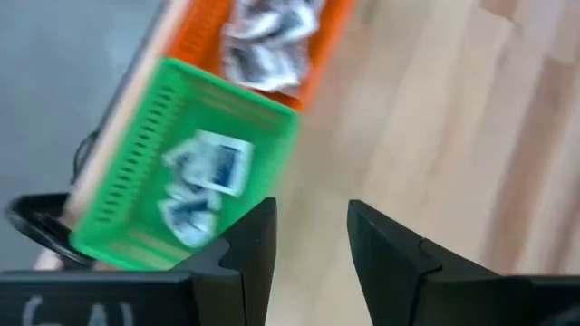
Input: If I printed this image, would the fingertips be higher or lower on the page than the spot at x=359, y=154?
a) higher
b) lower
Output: b
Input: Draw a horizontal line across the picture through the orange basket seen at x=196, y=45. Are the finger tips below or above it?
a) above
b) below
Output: b
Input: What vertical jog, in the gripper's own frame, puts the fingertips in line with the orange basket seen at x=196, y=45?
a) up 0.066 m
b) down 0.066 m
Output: a
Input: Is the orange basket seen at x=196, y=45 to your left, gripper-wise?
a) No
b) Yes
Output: b
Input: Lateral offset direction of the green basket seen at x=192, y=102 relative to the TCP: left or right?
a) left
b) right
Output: a
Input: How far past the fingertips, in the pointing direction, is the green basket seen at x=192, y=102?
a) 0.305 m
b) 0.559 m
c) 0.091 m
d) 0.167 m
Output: d
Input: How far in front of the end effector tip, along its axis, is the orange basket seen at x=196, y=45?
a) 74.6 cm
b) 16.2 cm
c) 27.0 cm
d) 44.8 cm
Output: b
